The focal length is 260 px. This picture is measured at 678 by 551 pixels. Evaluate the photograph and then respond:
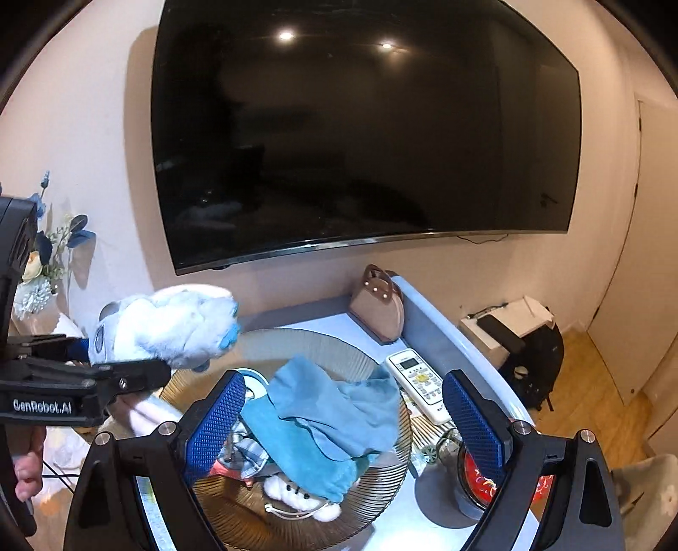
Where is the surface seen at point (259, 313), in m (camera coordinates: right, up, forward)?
(-0.153, -0.024, 0.470)

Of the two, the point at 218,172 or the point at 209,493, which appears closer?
the point at 209,493

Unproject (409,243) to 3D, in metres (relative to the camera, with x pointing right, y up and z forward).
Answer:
(0.137, 0.116, 0.507)

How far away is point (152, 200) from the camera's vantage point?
0.979 ft

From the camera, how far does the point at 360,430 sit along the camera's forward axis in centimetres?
19.6

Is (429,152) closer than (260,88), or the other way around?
(260,88)

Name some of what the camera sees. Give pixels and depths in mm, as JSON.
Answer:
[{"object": "basket", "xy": [382, 500], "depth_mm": 166}]

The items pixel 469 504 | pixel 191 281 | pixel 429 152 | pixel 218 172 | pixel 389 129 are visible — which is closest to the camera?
pixel 469 504

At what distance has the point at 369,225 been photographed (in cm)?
33.8

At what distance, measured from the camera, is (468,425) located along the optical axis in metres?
0.083

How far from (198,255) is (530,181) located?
611mm

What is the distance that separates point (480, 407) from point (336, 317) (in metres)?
0.391

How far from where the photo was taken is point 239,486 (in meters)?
0.209

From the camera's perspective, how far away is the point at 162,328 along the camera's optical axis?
0.402 feet

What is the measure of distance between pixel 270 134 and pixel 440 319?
12.36 inches

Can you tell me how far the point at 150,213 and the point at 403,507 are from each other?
20.08 inches

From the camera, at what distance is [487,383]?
250 millimetres

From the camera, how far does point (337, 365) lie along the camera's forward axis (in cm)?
33.2
